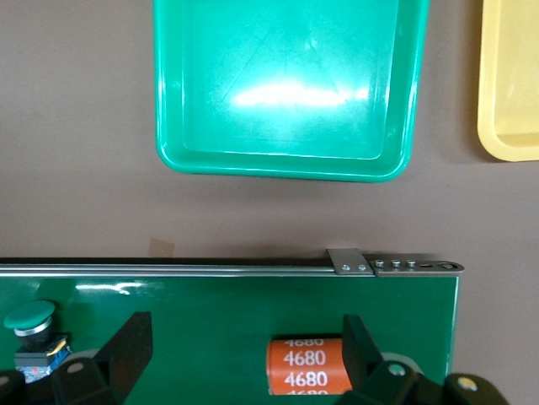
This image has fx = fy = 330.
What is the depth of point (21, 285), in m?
0.319
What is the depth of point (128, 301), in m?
0.316
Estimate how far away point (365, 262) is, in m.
0.317
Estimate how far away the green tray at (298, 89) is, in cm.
31.6
